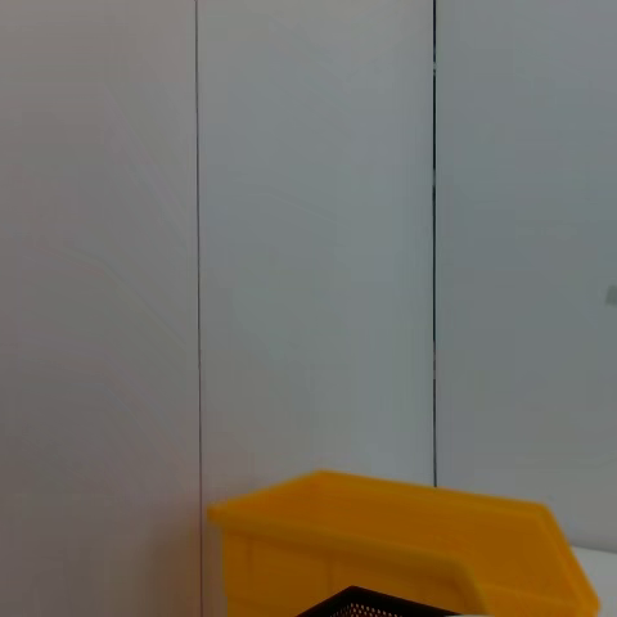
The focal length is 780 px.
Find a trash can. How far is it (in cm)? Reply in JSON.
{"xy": [397, 546], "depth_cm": 44.4}
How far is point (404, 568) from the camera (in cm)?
44.2
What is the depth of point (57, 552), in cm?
48.3
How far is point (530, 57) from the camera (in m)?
0.85
